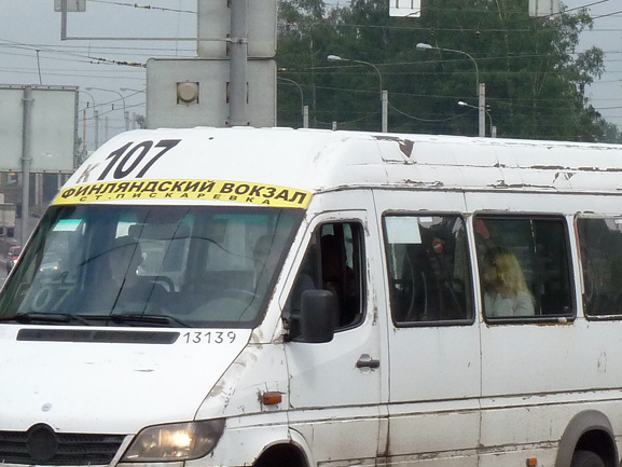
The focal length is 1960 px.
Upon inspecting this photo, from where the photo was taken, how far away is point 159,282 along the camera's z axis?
31.3ft

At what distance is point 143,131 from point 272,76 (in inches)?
296

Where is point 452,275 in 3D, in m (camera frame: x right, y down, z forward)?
(0.76, 0.23, 10.61)

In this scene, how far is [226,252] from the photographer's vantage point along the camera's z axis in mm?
9655

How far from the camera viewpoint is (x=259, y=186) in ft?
32.5

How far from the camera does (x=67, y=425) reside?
8.80 metres

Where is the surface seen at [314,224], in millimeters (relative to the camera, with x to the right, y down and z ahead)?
(16, -43, 9802)

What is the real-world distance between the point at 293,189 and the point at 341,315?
2.23 feet

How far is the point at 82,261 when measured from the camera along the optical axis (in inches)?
385

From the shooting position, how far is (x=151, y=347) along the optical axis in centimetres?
914

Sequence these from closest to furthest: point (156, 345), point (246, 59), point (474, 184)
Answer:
point (156, 345) < point (474, 184) < point (246, 59)

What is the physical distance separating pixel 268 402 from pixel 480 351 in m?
1.83

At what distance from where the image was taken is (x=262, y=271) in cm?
957

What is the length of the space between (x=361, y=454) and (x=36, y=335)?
175 centimetres

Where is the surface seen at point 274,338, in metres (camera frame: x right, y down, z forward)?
(-0.18, 0.50, 9.36)

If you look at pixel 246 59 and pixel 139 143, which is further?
pixel 246 59

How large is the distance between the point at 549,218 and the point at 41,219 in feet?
10.0

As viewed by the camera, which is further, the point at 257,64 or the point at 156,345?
the point at 257,64

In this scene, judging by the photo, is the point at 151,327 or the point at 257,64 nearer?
the point at 151,327

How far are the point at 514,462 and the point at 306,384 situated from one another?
188 centimetres

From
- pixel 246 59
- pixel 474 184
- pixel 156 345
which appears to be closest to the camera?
pixel 156 345

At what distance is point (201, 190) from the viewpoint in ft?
32.5

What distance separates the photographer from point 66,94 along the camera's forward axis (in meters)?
22.5
